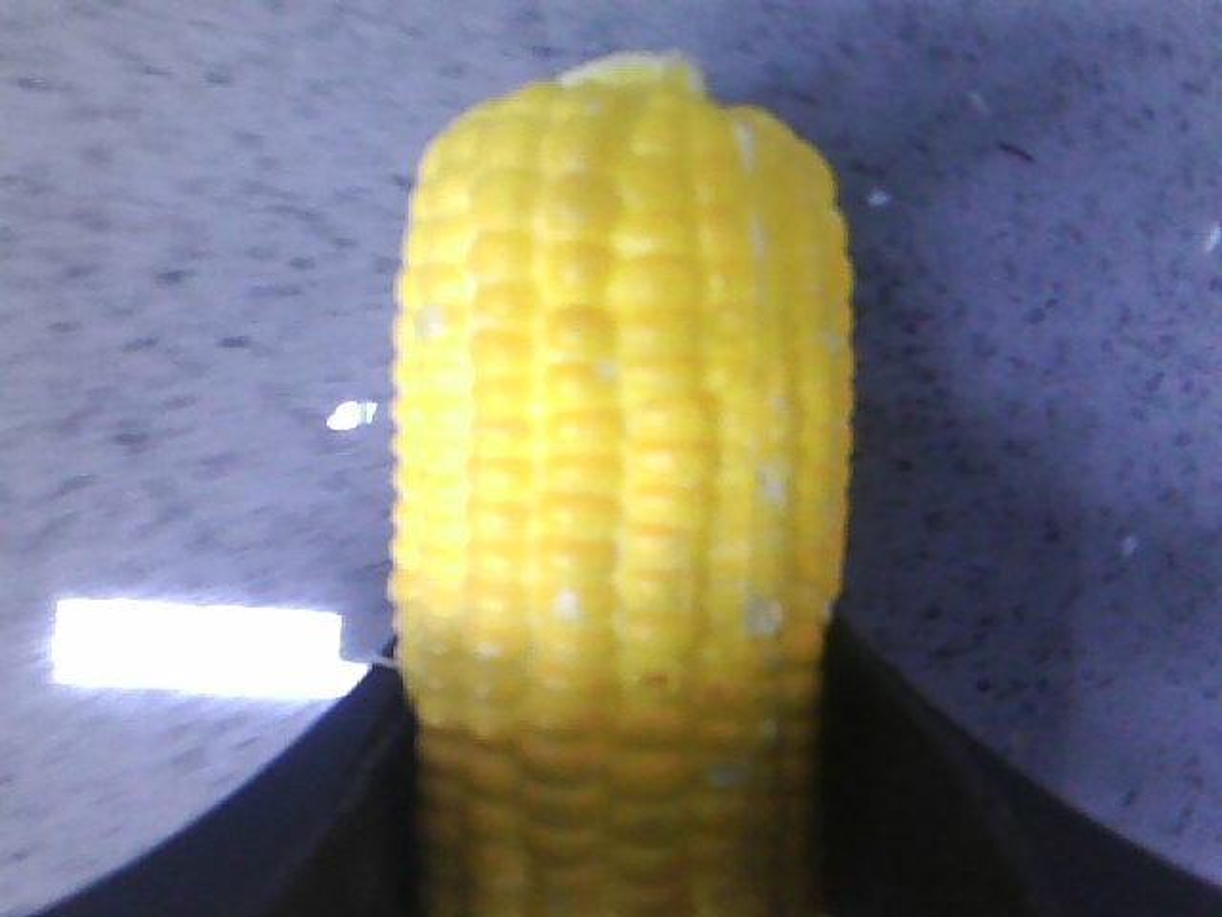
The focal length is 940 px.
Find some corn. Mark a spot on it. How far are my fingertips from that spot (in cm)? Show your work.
Where the fingertips would meet: at (629, 694), depth ≈ 11.7 cm
Corn: at (625, 358), depth ≈ 8.6 cm
Forward = object depth - fingertip depth = 8.6 - 11.7 = -3.1 cm
Right of the fingertips ≈ -0.1 cm
Down from the fingertips ≈ -3.9 cm
Total distance = sqrt(forward^2 + right^2 + down^2) = sqrt((-3.1)^2 + (-0.1)^2 + (-3.9)^2) = 5.0 cm
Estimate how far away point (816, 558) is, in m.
0.09
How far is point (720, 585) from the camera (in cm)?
8.7
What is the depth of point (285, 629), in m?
0.16
